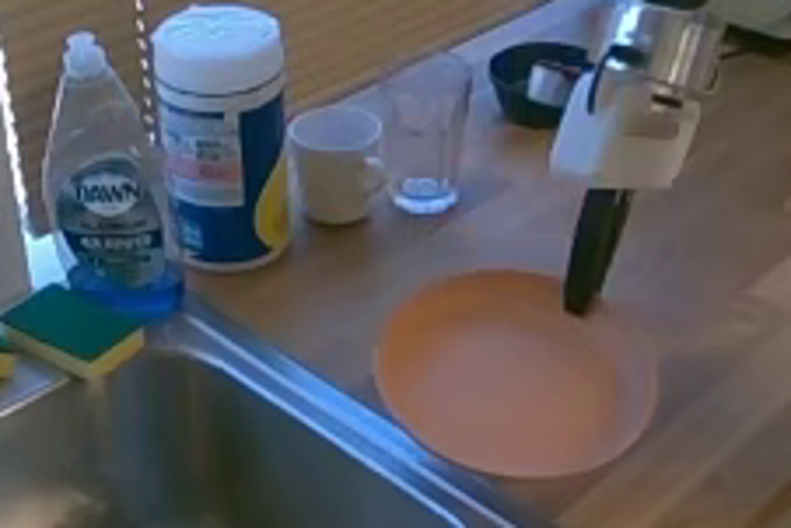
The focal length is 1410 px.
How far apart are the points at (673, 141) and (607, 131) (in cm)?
15.3
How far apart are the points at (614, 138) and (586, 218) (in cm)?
8.8
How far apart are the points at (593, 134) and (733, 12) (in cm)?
11.8
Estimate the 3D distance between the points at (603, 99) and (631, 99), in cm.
3.3
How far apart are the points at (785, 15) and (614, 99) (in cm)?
11.9
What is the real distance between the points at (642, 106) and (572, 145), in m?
0.08
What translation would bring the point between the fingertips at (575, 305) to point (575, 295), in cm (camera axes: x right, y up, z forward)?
-0.1, 0.8, -0.9
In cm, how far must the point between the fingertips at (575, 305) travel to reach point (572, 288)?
1.6
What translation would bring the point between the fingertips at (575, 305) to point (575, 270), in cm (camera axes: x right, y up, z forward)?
-0.2, 2.6, -1.2
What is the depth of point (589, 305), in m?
1.02
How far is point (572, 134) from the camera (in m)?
0.93
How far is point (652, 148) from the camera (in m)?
1.02
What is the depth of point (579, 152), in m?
0.93
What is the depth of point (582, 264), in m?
1.01
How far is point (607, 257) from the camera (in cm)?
102.1
